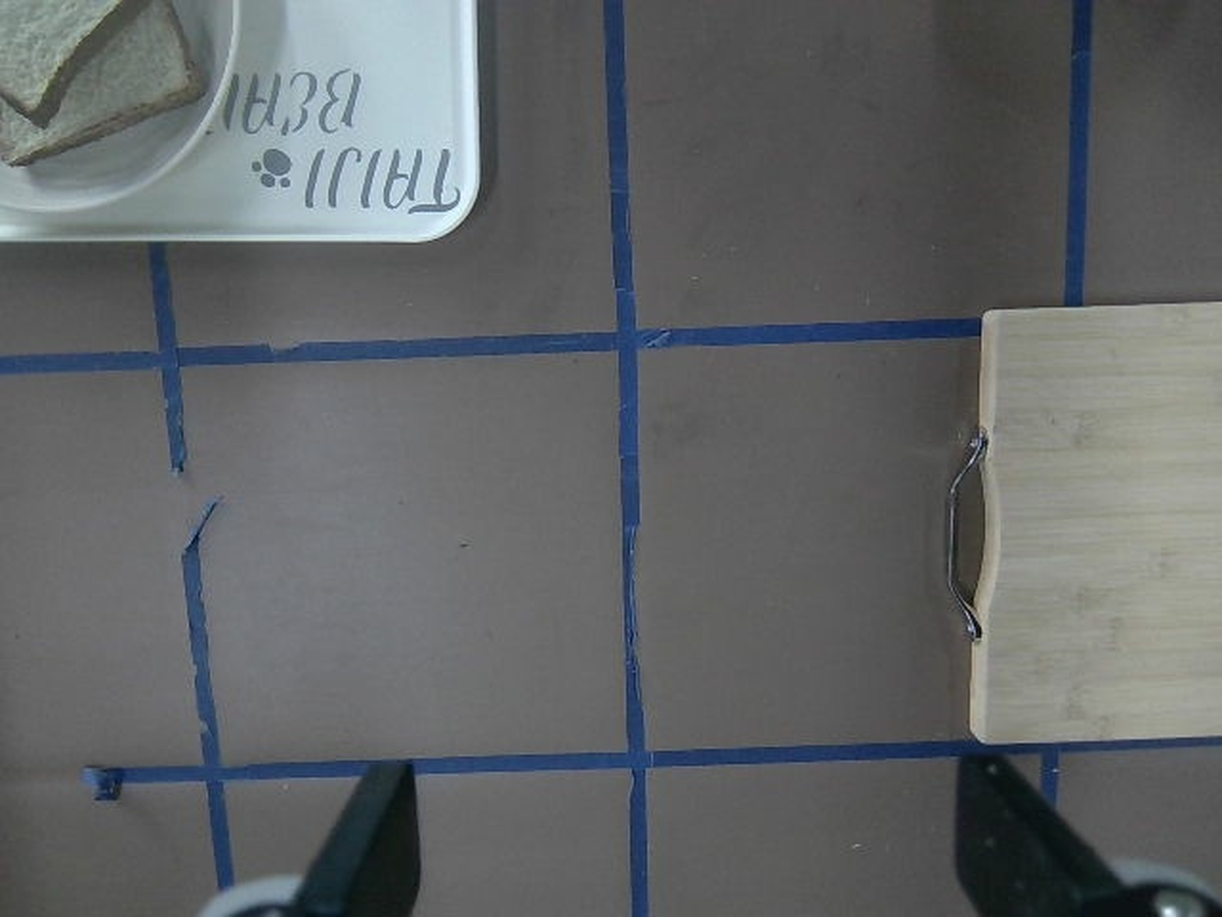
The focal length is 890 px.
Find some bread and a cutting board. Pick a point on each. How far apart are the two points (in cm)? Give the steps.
Bread: at (142, 75), depth ~ 43.1 cm
Cutting board: at (1100, 400), depth ~ 46.1 cm
Offset across the image ~ 50.7 cm
Depth offset = 46.1 - 43.1 = 3.0 cm
Straight-line distance = sqrt(offset across the image**2 + depth offset**2) = sqrt(50.7**2 + 3.0**2) = 50.8 cm
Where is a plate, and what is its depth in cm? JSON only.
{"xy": [107, 170], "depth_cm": 46.0}
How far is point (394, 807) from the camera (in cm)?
13.1
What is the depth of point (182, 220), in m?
0.462
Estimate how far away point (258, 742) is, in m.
0.503
